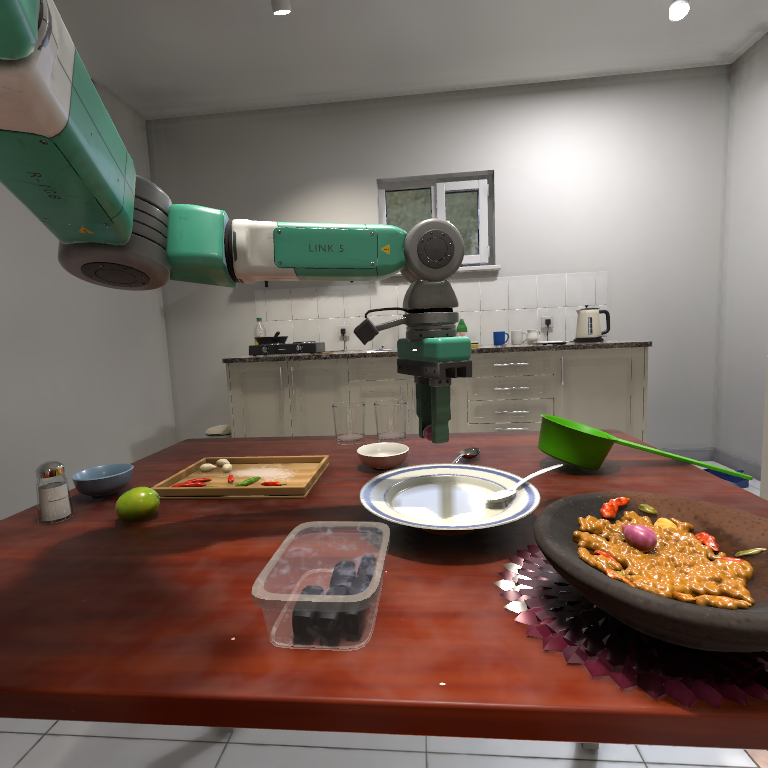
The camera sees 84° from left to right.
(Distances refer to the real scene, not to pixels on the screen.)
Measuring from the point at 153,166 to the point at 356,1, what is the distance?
6.425 feet

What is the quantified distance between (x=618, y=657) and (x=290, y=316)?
315.6 centimetres

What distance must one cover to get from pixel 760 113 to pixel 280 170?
122.62 inches

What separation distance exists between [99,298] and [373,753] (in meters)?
2.818

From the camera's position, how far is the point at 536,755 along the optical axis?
100.3cm

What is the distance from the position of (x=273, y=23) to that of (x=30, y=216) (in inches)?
64.82

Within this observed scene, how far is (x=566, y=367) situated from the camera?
2.564 metres

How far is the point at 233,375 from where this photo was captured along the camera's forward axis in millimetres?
2747

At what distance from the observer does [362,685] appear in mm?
305

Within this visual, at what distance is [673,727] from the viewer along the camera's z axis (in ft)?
0.899

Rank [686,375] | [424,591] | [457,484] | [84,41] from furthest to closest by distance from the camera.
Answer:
[686,375] → [84,41] → [457,484] → [424,591]

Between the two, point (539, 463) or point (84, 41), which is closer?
point (539, 463)

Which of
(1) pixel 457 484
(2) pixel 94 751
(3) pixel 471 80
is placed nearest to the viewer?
(1) pixel 457 484

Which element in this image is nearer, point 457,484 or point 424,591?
point 424,591

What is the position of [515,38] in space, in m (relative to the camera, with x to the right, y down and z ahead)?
(0.768, -2.018, 2.475)

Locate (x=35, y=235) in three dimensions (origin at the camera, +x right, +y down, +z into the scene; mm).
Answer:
(-1848, -787, 2247)

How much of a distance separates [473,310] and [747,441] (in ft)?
6.501

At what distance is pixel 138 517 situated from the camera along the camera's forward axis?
60.3 cm

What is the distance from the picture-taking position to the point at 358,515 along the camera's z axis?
598 millimetres

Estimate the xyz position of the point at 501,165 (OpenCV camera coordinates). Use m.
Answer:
(0.833, -1.549, 3.004)

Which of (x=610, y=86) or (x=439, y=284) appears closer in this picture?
(x=439, y=284)

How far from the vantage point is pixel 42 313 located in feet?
7.458

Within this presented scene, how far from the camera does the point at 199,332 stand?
333.8 cm
